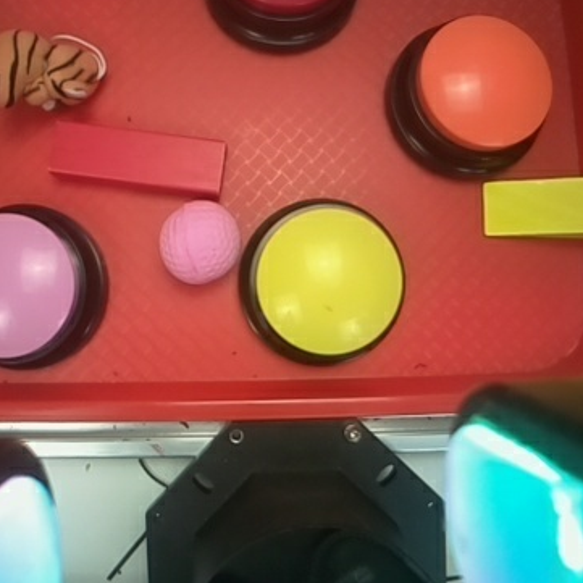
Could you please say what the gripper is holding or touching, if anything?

The gripper doesn't appear to be holding or touching anything.

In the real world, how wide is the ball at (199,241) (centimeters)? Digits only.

3.8

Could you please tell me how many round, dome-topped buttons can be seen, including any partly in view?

There are four round buttons in view.

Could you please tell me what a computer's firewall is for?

A firewall monitors network traffic and blocks connections that its rules don't allow.

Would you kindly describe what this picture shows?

A red tray holds several colourful round buttons with black bases, a red block, a yellow-green block, a pink ball and a striped tiger toy, with parts of a gripper visible along the bottom.

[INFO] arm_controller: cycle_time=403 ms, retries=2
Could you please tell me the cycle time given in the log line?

The cycle time is 403 ms.

